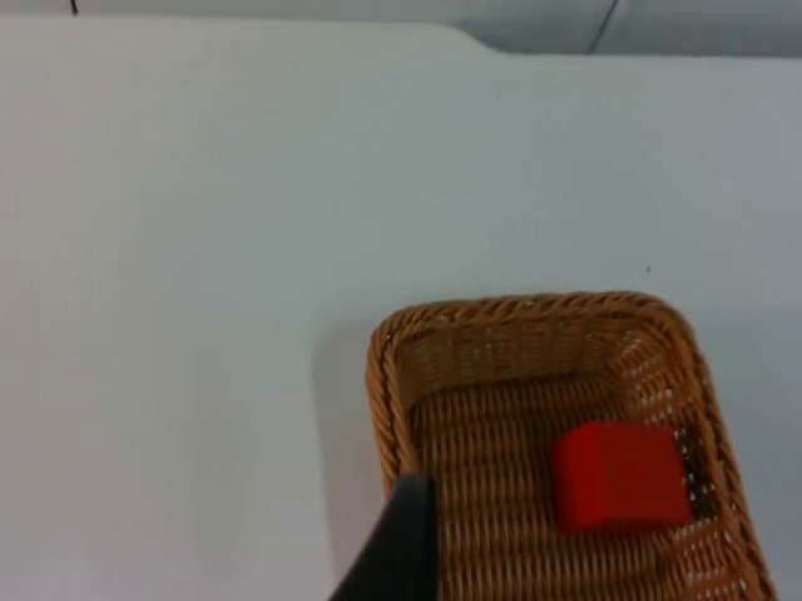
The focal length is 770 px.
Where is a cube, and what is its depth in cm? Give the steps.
Position in the image: (620, 476)
Endpoints: (553, 477), (684, 477)
Span in the image = 684 - 553 = 131 px
Physical span ~ 7.0 cm
Depth = focal length * physical span / span in the image = 770 * 7.0 / 131 = 41.1 cm
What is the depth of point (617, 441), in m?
0.407
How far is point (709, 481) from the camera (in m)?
0.422
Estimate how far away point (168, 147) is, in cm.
53.0
